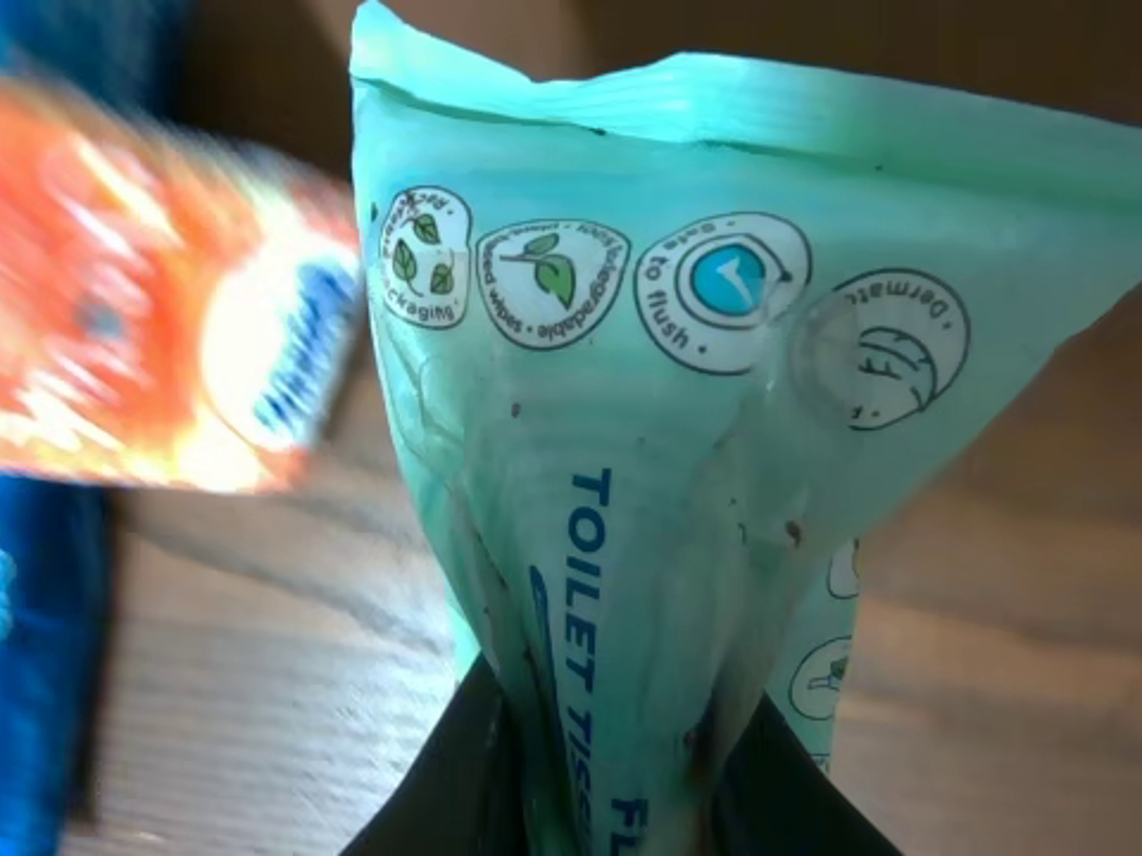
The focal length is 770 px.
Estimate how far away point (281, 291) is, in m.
0.122
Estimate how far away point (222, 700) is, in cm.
16.5
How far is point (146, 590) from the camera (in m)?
0.163
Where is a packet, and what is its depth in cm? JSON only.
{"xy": [98, 288], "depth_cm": 10.5}
